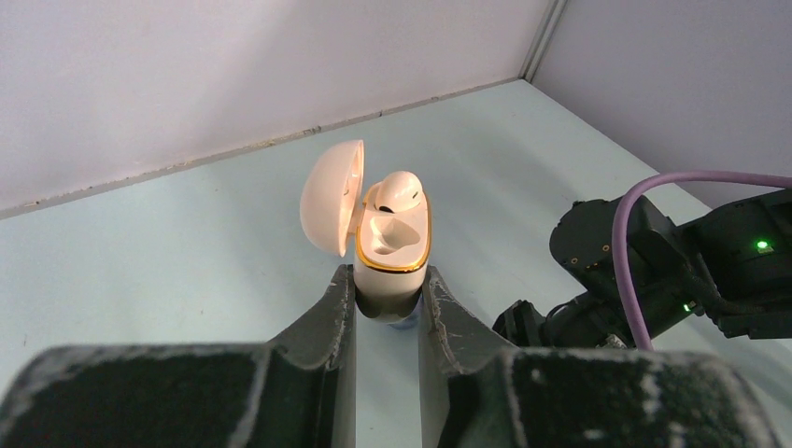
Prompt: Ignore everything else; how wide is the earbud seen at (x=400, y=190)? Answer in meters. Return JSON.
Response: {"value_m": 0.015}

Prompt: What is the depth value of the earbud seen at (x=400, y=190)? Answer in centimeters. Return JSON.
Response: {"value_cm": 13.1}

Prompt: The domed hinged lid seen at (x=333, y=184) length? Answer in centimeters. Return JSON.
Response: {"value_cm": 3.5}

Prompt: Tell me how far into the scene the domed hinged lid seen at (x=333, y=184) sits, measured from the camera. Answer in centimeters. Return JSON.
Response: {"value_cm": 11.8}

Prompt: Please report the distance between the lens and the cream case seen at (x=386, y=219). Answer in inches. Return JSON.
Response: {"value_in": 5.0}

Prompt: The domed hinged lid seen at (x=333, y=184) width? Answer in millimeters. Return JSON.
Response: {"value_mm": 17}

